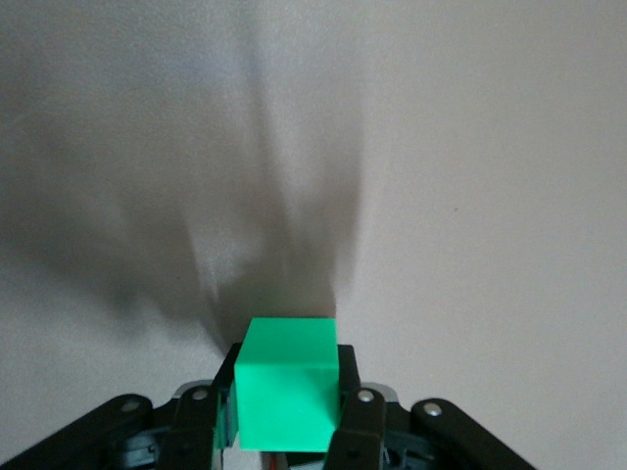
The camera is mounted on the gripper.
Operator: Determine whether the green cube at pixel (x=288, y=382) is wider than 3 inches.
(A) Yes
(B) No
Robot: B
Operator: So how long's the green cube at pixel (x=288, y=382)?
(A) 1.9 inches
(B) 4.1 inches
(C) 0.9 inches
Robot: A
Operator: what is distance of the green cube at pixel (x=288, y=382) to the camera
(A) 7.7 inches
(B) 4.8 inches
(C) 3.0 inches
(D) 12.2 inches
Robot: B
